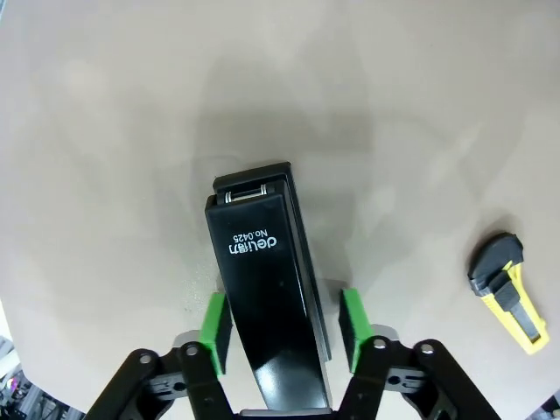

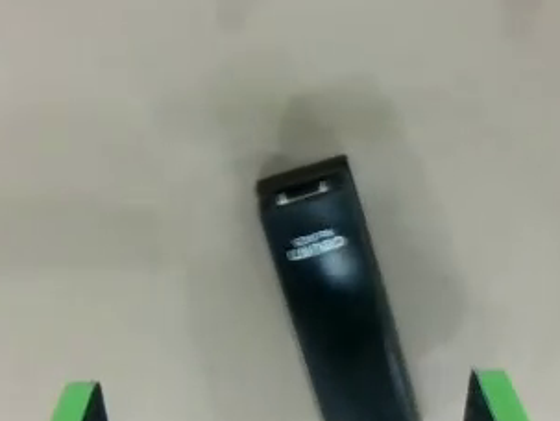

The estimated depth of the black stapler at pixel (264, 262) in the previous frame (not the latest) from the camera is 10.8cm.
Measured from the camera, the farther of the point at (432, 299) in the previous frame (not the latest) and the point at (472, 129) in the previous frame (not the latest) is the point at (432, 299) in the previous frame (not the latest).
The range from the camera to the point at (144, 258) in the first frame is 15.0cm.
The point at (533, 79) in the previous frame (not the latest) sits 10.8cm from the camera.
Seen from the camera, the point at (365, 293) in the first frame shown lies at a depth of 15.8cm.
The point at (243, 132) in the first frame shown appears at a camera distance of 12.5cm.
